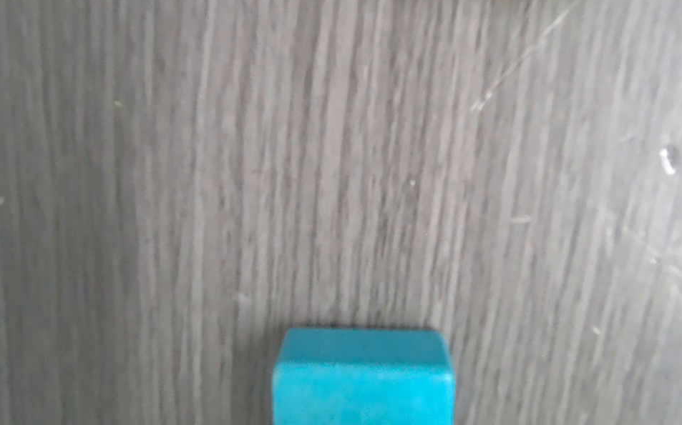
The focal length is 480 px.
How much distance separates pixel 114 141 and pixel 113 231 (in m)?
0.015

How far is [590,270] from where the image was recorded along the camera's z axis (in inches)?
3.13

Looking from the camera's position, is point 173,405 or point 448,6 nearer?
point 448,6

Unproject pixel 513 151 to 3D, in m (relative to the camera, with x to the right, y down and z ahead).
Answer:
(0.028, -0.009, 0.077)

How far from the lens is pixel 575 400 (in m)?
0.084

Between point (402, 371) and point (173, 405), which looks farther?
point (173, 405)

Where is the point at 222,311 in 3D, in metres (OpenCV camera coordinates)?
(-0.022, 0.017, 0.089)

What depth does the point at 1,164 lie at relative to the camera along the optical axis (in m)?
0.088

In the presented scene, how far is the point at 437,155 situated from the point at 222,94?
37 millimetres

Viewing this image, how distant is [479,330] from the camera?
3.29 inches

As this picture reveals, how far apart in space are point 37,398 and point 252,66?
76mm

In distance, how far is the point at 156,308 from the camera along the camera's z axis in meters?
0.090

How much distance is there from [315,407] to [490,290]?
0.035m

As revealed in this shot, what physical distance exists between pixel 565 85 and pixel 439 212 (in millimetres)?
27

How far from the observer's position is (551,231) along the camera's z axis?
0.259 feet

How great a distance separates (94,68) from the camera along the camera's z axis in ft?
0.272

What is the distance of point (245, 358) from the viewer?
0.090m

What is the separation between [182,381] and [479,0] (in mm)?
82

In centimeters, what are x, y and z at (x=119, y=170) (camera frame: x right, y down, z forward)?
(-3.9, -0.7, 8.6)

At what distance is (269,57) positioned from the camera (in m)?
0.078
